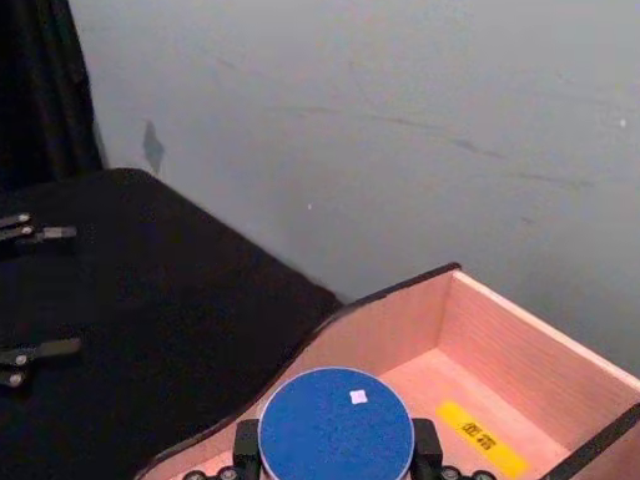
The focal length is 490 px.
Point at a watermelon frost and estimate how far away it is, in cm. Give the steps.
Position in the image: (336, 434)
Opposite edges: (261, 453), (413, 449)
Span in pixels = sqrt((413 - 261)**2 + (453 - 449)**2) = 152 px
True span ~ 4.4 cm
Distance = focal length * true span / span in pixels = 490 * 4.4 / 152 = 14.2 cm
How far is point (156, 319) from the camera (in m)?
0.447
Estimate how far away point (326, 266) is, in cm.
47.9
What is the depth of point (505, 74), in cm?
27.3
